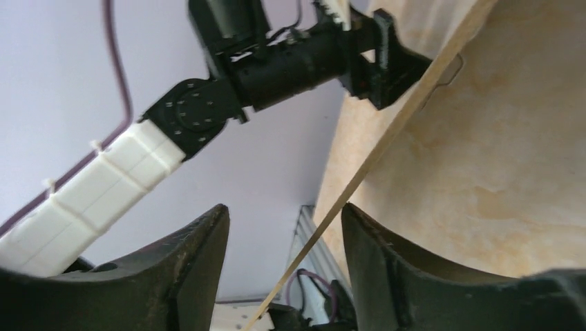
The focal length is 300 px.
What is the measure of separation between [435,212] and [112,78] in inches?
20.05

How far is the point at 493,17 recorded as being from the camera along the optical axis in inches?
10.65

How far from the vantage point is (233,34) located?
10.14 inches

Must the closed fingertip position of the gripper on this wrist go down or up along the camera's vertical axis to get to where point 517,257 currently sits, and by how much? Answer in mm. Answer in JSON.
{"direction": "down", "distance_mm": 52}

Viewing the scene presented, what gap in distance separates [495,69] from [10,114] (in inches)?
25.71

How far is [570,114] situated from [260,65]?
0.244m

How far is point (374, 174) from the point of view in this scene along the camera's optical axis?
1.410 feet

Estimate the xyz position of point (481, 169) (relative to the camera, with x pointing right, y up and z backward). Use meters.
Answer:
(0.173, -0.002, -0.272)

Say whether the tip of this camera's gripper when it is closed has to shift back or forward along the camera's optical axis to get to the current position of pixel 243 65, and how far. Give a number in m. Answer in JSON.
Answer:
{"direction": "forward", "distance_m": 0.126}

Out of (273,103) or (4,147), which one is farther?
(4,147)

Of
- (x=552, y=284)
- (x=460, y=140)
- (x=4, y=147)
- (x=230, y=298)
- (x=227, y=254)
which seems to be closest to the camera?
(x=552, y=284)

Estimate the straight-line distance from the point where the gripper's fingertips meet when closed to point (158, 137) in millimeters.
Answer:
170

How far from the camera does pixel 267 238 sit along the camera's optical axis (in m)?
0.709

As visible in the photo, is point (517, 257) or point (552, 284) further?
point (517, 257)

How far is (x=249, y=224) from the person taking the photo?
26.66 inches

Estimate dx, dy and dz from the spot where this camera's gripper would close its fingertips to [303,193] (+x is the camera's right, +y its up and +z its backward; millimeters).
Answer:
(28, -38, -531)

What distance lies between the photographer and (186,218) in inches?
24.70

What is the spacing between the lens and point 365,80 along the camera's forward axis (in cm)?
30.8

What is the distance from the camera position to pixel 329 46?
28.5 centimetres

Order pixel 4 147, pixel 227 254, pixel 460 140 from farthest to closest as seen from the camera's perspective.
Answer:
pixel 227 254, pixel 4 147, pixel 460 140

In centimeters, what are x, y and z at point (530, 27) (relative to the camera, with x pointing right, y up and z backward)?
(19.3, 11.4, -24.0)

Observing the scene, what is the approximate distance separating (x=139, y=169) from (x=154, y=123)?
1.73 inches

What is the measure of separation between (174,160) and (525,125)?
300mm

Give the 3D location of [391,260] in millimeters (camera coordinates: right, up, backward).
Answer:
(26, -25, -80)

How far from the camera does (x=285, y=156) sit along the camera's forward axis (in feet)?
2.047

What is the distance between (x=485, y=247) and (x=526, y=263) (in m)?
0.035

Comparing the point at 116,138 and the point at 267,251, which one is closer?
the point at 116,138
